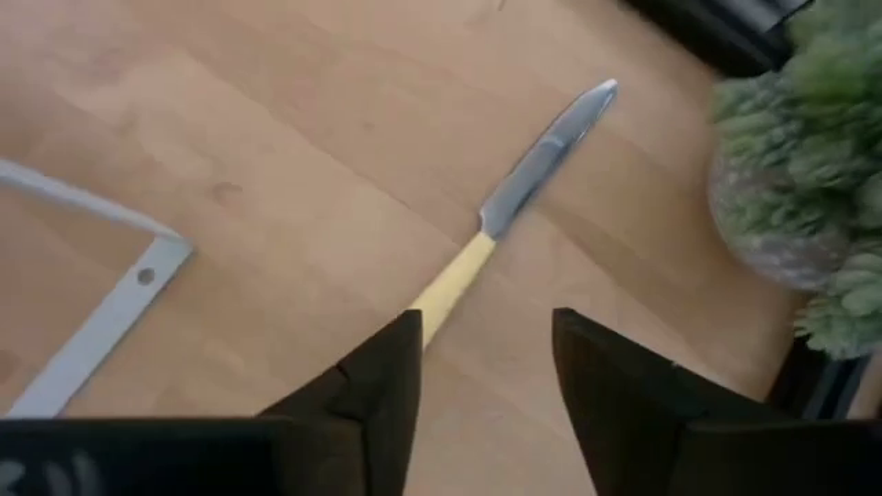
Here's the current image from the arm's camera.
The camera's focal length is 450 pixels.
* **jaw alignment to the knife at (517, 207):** Right 2.3 cm / up 0.2 cm.
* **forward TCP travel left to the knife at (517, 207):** 10.5 cm.
